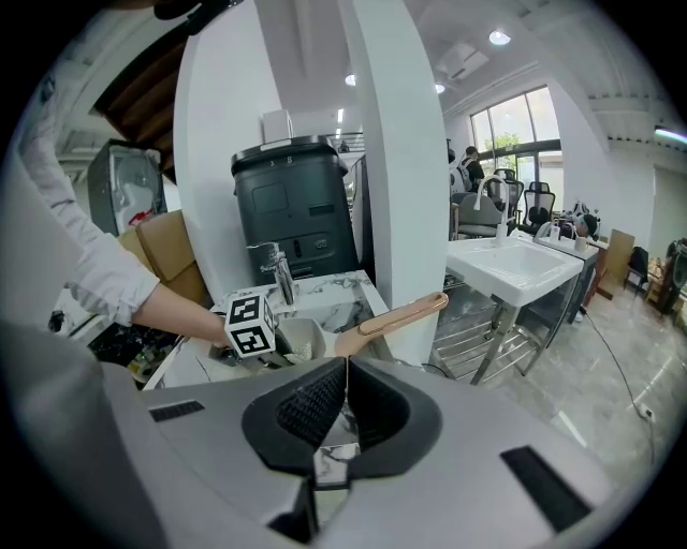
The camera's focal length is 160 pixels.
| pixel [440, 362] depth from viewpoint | 75 cm |
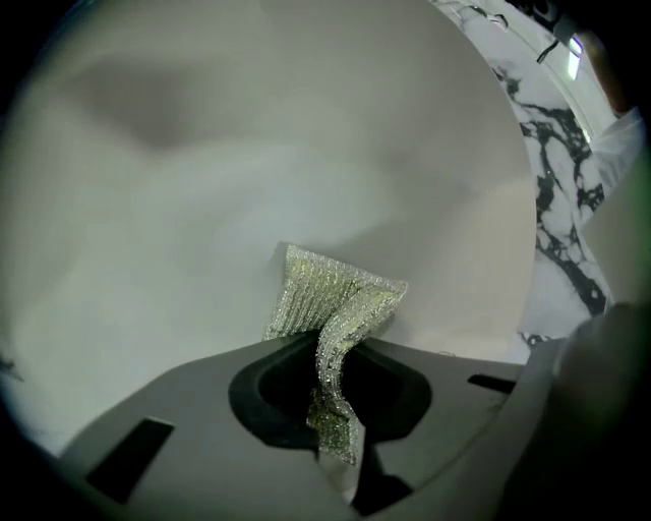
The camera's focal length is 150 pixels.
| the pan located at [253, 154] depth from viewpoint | 8 cm |
